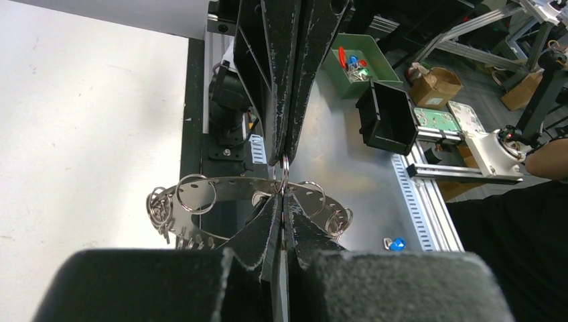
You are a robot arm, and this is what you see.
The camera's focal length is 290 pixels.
(1) Is the distance from the camera to the surface at (467, 37) smaller than the distance from the camera to the surface at (185, 117)? (Y/N)
Solution: N
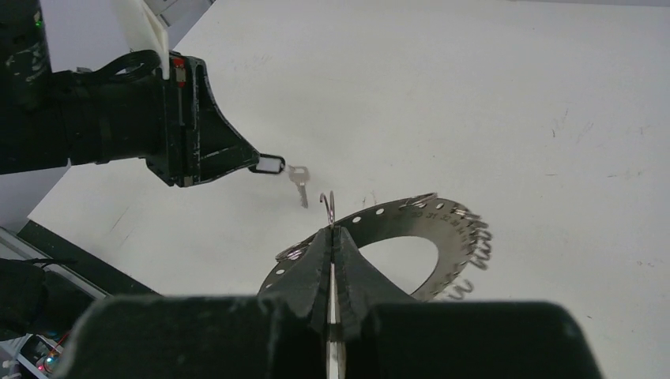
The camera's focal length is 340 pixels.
(2) Is the distance from the camera to the surface at (559, 291) smaller than the distance from the camera to the surface at (540, 134)? (Y/N)
Solution: Y
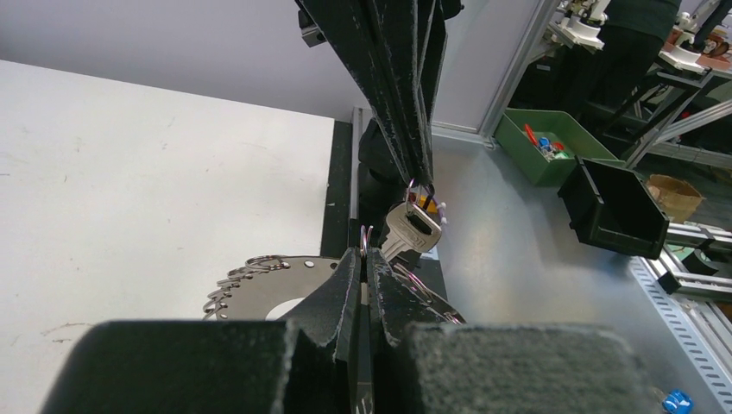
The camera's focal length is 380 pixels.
(3) Is the distance from the camera to the surface at (615, 122) smaller than the distance from the camera to the surface at (553, 258)? (Y/N)
Solution: N
